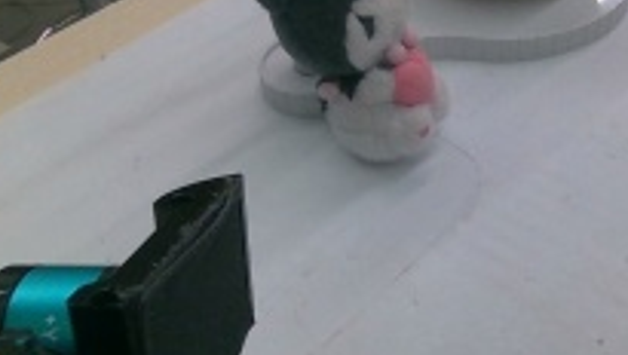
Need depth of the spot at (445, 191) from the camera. 30 centimetres
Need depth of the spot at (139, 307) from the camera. 7 centimetres
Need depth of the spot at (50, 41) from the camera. 47 centimetres
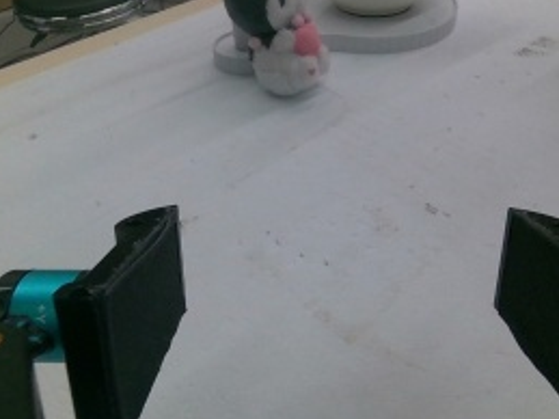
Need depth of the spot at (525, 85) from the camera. 36 centimetres
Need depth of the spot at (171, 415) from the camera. 19 centimetres
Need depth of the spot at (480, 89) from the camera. 36 centimetres
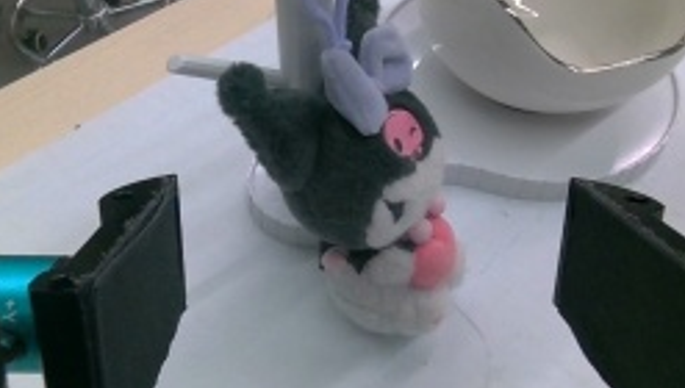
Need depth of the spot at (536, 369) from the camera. 25 centimetres
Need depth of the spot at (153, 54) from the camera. 38 centimetres
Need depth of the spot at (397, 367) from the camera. 25 centimetres
